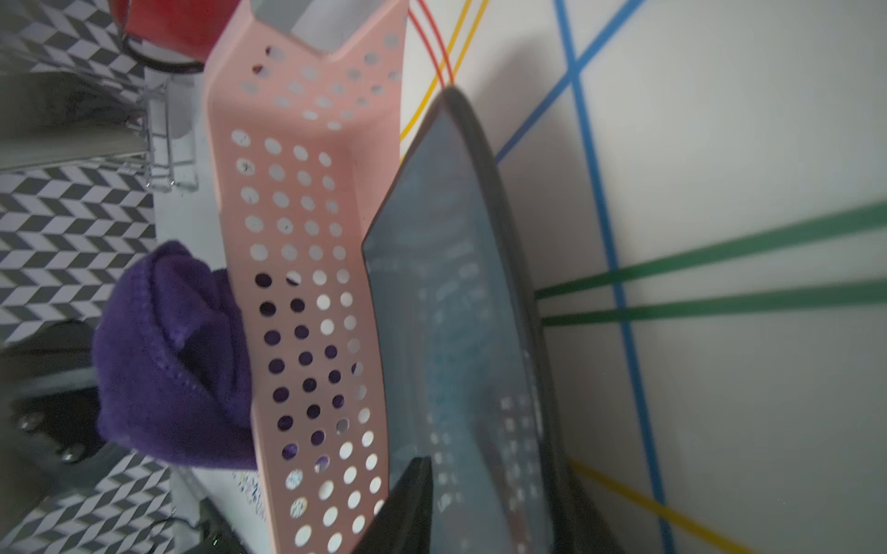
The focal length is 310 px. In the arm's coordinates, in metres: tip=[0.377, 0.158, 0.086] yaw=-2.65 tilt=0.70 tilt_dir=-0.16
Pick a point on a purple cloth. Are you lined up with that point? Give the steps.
Purple cloth: at (163, 359)
Going straight down, the gripper lands at: (461, 463)
Error right in the picture ≈ -0.123 m
Error up in the picture ≈ 0.020 m
Picture right, in the arm's axes = (cos(yaw), sin(yaw)) = (cos(-2.65), sin(-2.65)) = (-0.882, -0.472)
Picture up, in the arm's axes = (-sin(yaw), cos(yaw)) = (0.472, -0.882)
Move = error right * picture right + error up * picture up = -0.123 * (-0.882, -0.472) + 0.020 * (0.472, -0.882) = (0.118, 0.040) m
Goal = tip + move = (0.377, 0.158) + (0.118, 0.040) = (0.495, 0.198) m
Distance to move = sqrt(0.118^2 + 0.040^2) = 0.125 m
Lined up (within 0.02 m)? 0.125 >= 0.02, so no
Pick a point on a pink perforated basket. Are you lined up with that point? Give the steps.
Pink perforated basket: at (297, 240)
Going straight down, the gripper lands at: (461, 463)
Error right in the picture ≈ -0.130 m
Error up in the picture ≈ 0.069 m
Picture right, in the arm's axes = (cos(yaw), sin(yaw)) = (cos(-2.65), sin(-2.65)) = (-0.882, -0.472)
Picture up, in the arm's axes = (-sin(yaw), cos(yaw)) = (0.472, -0.882)
Move = error right * picture right + error up * picture up = -0.130 * (-0.882, -0.472) + 0.069 * (0.472, -0.882) = (0.147, 0.001) m
Goal = tip + move = (0.377, 0.158) + (0.147, 0.001) = (0.524, 0.159) m
Distance to move = sqrt(0.147^2 + 0.001^2) = 0.147 m
Lined up (within 0.02 m)? 0.147 >= 0.02, so no
